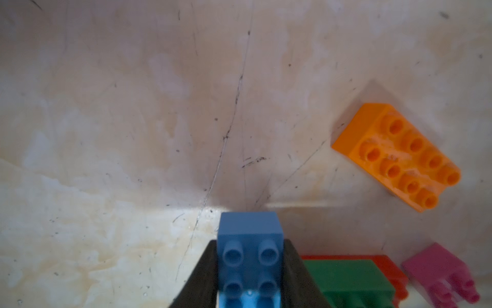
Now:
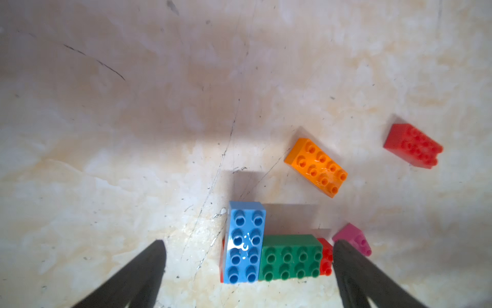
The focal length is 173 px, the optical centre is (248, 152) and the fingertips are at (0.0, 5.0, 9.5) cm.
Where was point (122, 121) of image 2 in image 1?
[56, 88]
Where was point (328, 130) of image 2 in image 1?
[424, 85]
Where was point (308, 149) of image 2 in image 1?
[388, 127]
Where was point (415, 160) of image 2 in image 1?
out of view
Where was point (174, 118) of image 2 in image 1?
[136, 78]
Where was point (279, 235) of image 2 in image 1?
[315, 257]
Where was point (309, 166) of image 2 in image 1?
[385, 158]
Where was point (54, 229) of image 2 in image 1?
[9, 240]
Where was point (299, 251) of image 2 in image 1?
[351, 299]
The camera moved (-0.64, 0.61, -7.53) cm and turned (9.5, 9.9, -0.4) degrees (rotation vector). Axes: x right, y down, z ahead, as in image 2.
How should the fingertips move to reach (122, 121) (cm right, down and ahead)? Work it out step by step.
Match in image 1: (56, 88)
Lens distortion: small
With the camera's turn undone = (56, 88) rotated by (-9.5, -9.9, 0.4) degrees = (-12, 106)
Disparity in x = -12 − 122 = -134 px
Pixels from centre = -12 − 248 = -260 px
Depth = (focal length × move right − pixels from centre × move ahead) ÷ disparity = (173 × (-0.64) − (-260) × (-7.53)) ÷ (-134) = (-110.72 − 1957.8) ÷ (-134) = -2068.52 ÷ (-134) = 15.4 cm
Right of the camera ≈ -11.2 cm
Down from the camera ≈ -2.5 cm
From the fingertips = (right, down, depth) − fingertips = (-11.2, -2.5, 15.4) − (0.0, 5.0, 9.5) = (-11.2, -7.5, 5.9) cm
Between the fingers? no
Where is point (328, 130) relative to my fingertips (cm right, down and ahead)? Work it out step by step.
Match in image 1: (424, 85)
Lens distortion: small
With the camera's turn undone = (424, 85) rotated by (-9.5, -9.9, 0.4) degrees = (366, 124)
Disparity in x = 366 − 328 = 38 px
Pixels from centre = 366 − 248 = 118 px
Depth = (focal length × move right − pixels from centre × move ahead) ÷ disparity = (173 × (-0.64) − 118 × (-7.53)) ÷ 38 = (-110.72 − (-888.54)) ÷ 38 = 777.82 ÷ 38 = 20.5 cm
Right of the camera ≈ 9.4 cm
Down from the camera ≈ -2.4 cm
From the fingertips = (right, down, depth) − fingertips = (9.4, -2.4, 20.5) − (0.0, 5.0, 9.5) = (9.4, -7.4, 11.0) cm
Between the fingers? no
